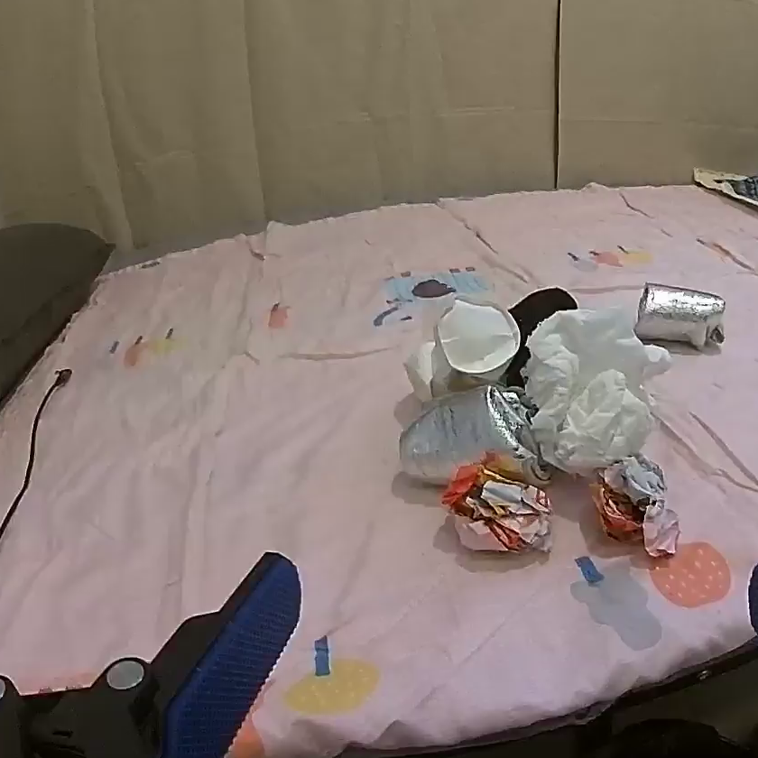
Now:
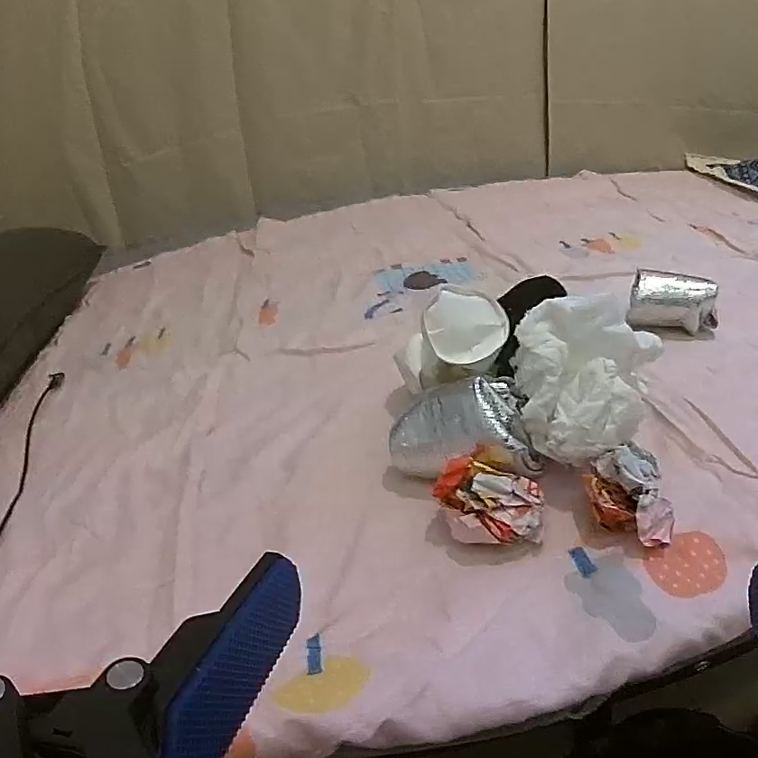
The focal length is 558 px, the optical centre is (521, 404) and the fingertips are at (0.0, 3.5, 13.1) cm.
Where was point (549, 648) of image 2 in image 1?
[556, 654]
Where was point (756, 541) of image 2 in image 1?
out of view
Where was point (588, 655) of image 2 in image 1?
[595, 662]
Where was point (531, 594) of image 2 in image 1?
[539, 601]
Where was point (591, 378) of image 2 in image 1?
[601, 390]
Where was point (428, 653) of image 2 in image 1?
[437, 658]
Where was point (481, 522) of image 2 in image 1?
[490, 530]
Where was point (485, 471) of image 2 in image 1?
[495, 479]
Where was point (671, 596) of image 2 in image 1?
[676, 605]
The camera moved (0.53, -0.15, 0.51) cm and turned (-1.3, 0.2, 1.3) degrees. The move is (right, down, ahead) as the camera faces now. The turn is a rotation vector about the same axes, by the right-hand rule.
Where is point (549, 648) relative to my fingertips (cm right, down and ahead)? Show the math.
Match in image 1: (556, 654)
Lens distortion: too large to triangulate
Depth: about 23.0 cm
Right of the camera: about 1.2 cm
Down from the camera: about 10.8 cm
Offset = (right, down, depth) - fingertips = (1.2, 10.8, 23.0) - (0.0, 3.5, 13.1) = (1.2, 7.3, 9.9) cm
Would the fingertips close on that exact spot? no
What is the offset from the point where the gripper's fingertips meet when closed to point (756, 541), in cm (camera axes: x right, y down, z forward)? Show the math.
Match in image 1: out of view, so can't triangulate
Depth: about 27.6 cm
Right of the camera: about 12.7 cm
Down from the camera: about 7.4 cm
Offset = (right, down, depth) - fingertips = (12.7, 7.4, 27.6) - (0.0, 3.5, 13.1) = (12.7, 3.9, 14.5) cm
Would the fingertips close on that exact spot? no
